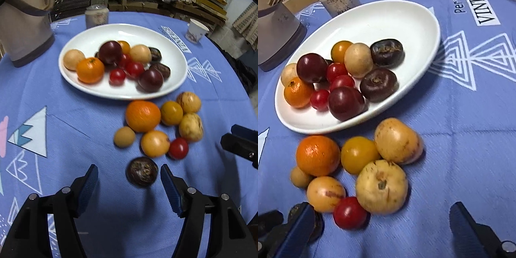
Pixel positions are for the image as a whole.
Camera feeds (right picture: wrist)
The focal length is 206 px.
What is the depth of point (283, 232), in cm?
8.4
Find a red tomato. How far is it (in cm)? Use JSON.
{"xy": [350, 213], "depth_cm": 17.6}
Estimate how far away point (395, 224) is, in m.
0.182
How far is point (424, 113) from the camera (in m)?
0.213
